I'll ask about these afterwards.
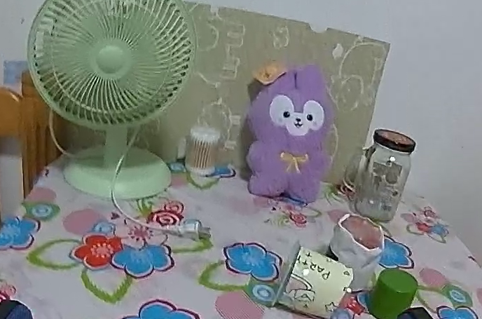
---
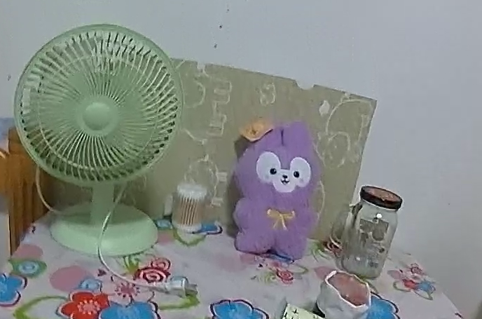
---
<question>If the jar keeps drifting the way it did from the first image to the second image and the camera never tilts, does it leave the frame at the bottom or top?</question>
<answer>bottom</answer>
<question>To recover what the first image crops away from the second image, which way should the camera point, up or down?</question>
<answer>up</answer>
